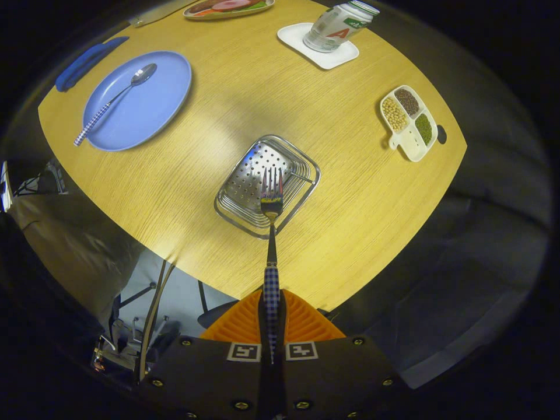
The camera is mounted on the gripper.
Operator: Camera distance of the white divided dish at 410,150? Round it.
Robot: Around 0.29 metres
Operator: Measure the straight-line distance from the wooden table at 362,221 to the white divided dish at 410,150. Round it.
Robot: Around 0.19 metres
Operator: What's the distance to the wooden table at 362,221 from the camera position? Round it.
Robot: Around 0.33 metres
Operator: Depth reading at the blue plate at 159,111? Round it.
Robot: Around 0.20 metres
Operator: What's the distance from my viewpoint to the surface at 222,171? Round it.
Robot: Around 0.26 metres
